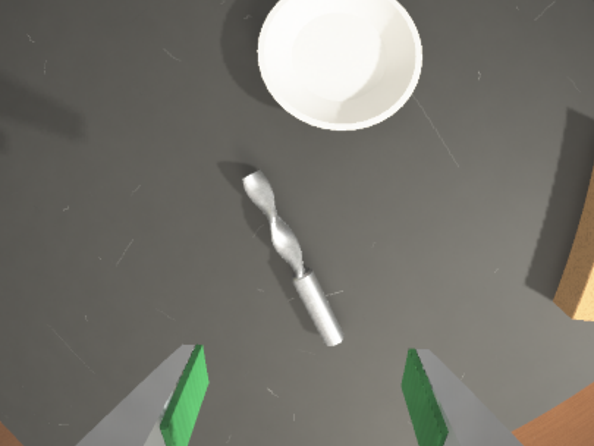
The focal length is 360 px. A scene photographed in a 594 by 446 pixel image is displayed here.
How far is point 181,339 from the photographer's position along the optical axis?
0.219 meters

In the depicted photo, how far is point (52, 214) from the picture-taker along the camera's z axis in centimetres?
20.1

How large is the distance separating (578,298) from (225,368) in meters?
0.234

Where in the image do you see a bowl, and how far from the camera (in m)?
(339, 53), 0.166 m

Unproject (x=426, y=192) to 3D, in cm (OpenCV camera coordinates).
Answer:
(6.9, -1.7, 18.6)

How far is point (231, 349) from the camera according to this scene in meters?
0.219

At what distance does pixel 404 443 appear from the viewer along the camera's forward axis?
23.6 cm

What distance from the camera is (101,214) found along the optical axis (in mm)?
199

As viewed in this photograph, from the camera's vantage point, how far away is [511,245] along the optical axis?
0.190 m

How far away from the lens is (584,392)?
0.945 meters

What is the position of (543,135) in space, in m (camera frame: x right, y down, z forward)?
(0.140, -0.055, 0.171)

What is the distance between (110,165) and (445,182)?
18.8 cm

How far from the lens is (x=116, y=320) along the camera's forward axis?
0.719ft

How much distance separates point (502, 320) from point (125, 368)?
268 mm

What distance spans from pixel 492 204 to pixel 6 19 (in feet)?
1.104
